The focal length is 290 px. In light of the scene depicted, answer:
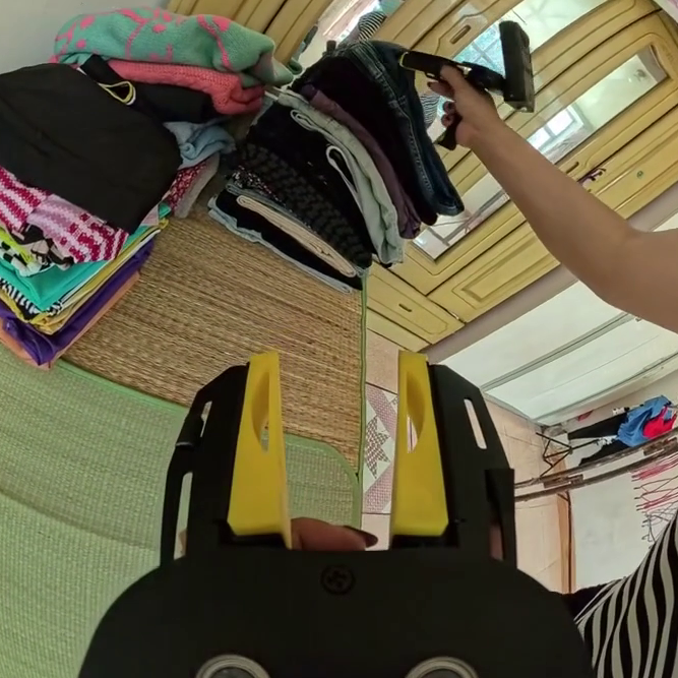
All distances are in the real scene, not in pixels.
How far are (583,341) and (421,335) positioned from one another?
127.7cm

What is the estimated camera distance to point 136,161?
28.1 centimetres

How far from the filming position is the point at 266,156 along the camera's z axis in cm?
52.4

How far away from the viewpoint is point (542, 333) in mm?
1594

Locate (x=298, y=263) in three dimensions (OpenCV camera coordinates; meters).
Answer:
(-0.101, -0.190, 0.706)

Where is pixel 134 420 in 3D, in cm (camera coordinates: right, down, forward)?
(-30.9, 11.6, 35.5)

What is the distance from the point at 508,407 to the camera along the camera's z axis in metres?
2.628

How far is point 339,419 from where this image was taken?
569mm

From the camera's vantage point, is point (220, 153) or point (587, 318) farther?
point (587, 318)

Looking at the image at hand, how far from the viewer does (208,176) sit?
1.791 feet

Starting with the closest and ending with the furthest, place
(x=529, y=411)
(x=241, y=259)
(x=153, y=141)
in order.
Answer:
(x=153, y=141), (x=241, y=259), (x=529, y=411)

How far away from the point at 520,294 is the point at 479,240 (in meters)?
0.533

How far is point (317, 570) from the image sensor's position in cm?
4.5

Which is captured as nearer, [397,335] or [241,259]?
[241,259]

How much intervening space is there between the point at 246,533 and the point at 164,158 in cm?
49.4

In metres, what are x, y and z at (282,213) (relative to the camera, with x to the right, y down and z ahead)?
(-0.130, -0.289, 0.622)

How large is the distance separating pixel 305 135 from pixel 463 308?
52.07 inches

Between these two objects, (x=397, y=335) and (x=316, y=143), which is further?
(x=397, y=335)

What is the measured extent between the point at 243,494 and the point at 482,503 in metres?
0.063

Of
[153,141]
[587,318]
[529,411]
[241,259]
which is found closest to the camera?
[153,141]

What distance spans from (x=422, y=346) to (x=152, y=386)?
1.685m

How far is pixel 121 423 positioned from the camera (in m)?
0.341

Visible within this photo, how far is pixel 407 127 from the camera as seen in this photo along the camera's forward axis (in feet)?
1.564
